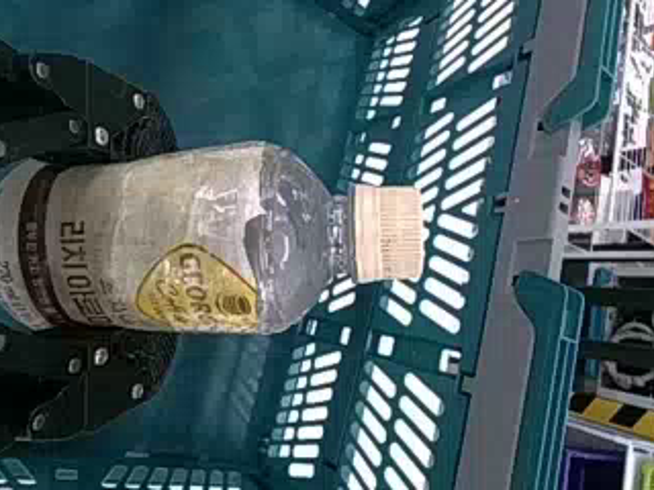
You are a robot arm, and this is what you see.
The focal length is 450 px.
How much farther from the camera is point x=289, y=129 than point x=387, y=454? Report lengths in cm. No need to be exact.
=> approximately 15 cm
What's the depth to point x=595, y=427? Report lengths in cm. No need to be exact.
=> approximately 145 cm
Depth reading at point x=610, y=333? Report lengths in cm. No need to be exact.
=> approximately 181 cm
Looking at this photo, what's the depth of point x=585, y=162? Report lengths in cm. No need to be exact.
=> approximately 129 cm
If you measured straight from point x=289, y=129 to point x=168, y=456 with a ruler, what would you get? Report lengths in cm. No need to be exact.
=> approximately 28 cm
